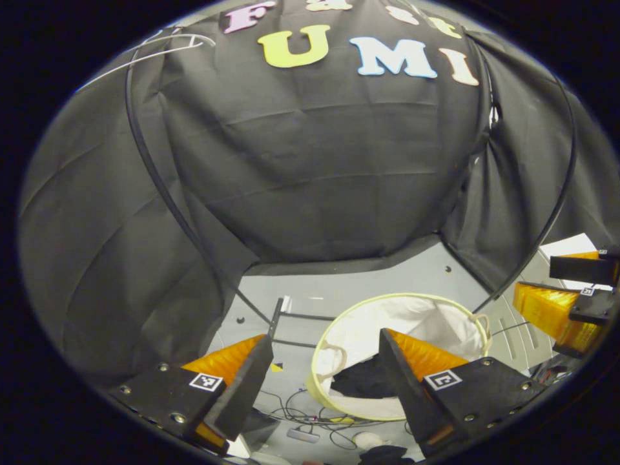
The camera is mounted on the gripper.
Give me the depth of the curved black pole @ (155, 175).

320 millimeters.

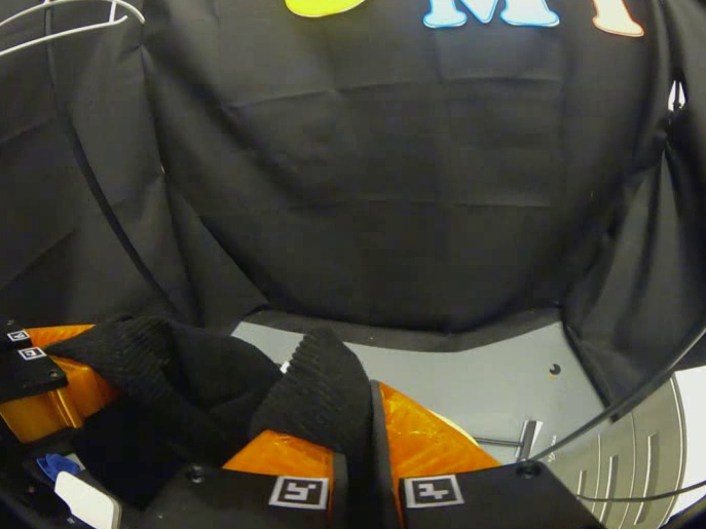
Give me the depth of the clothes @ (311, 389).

113 millimeters.

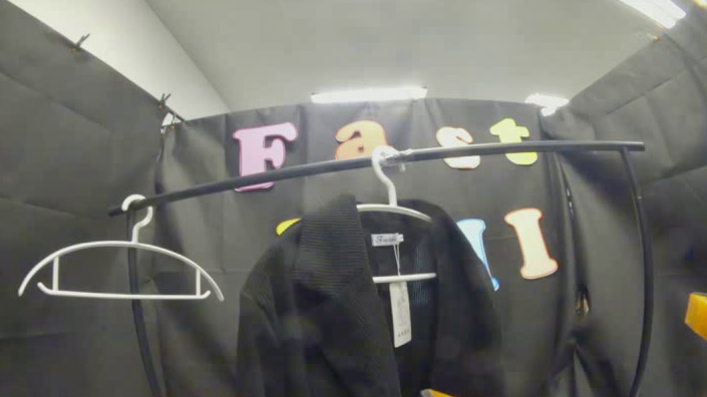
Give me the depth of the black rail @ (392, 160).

456 millimeters.

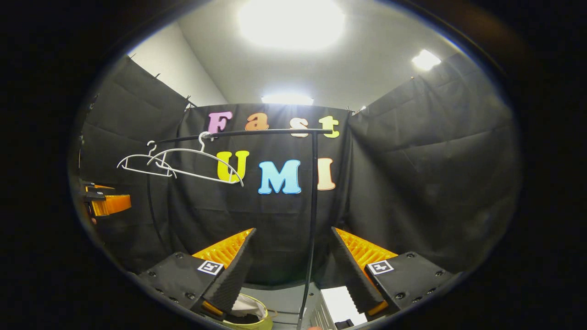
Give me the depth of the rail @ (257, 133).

471 millimeters.

